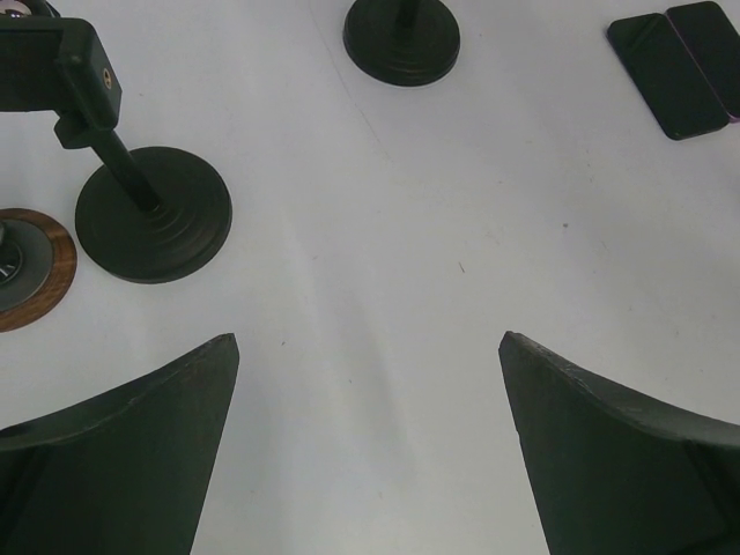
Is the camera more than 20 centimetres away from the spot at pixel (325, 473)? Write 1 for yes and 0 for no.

1

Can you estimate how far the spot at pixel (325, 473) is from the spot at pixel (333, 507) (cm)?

About 2.2 centimetres

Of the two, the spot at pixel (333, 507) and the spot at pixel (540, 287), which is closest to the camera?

The spot at pixel (333, 507)

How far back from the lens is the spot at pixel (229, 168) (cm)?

About 37.5 centimetres

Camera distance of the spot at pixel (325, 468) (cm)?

About 31.0 centimetres

